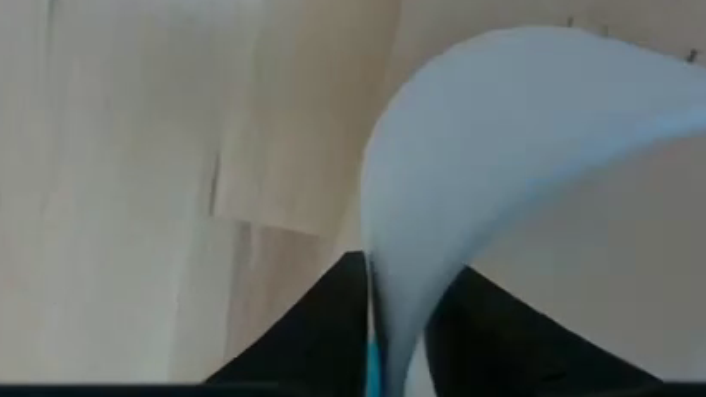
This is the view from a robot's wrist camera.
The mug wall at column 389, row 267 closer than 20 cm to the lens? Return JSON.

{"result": true}

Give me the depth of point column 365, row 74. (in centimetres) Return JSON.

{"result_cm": 14.9}

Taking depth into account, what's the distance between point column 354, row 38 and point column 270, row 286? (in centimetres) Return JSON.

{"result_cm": 8.0}

